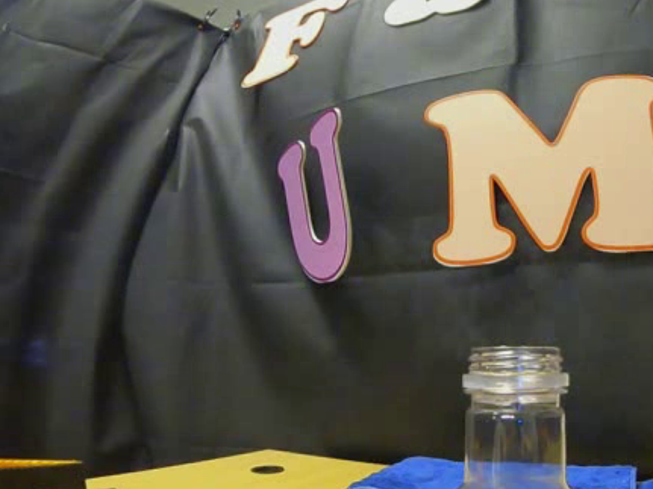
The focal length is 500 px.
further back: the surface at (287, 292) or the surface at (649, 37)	surface at (287, 292)
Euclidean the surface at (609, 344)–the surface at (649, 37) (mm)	574
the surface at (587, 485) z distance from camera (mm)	410
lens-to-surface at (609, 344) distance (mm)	539
